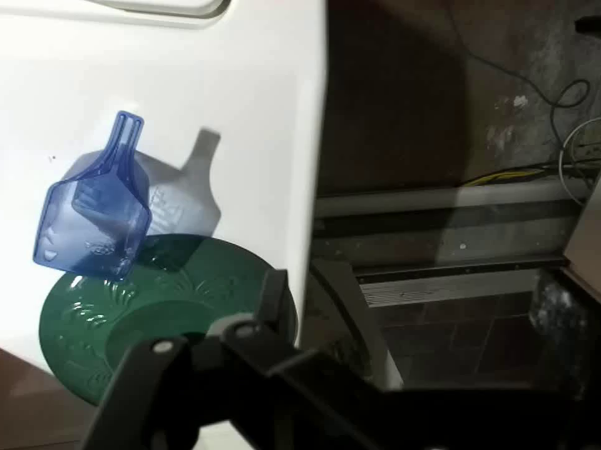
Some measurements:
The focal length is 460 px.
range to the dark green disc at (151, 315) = 445 mm
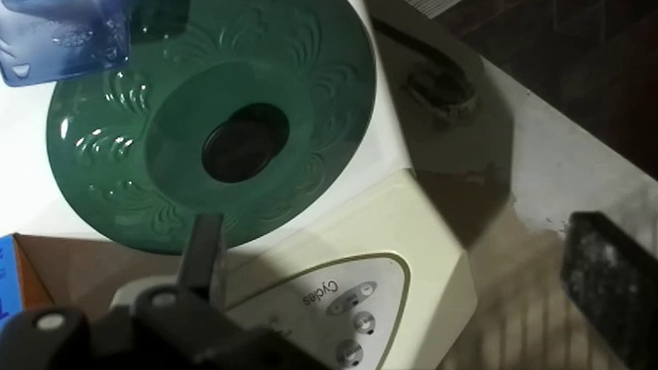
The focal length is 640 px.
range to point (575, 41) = 1853 mm
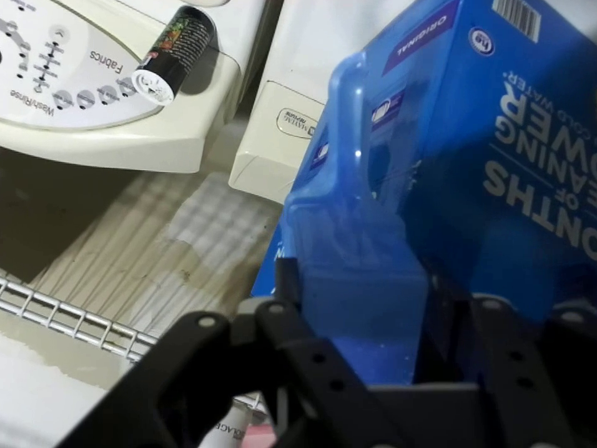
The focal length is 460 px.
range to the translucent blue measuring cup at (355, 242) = 172 mm
